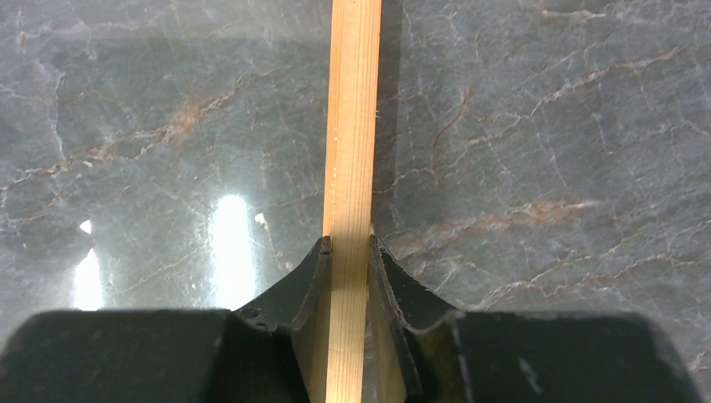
depth to point (33,215) ... 17.0 centimetres
distance from camera to point (270,139) ... 16.1 centimetres
point (472,176) distance from viewpoint ... 15.8 centimetres
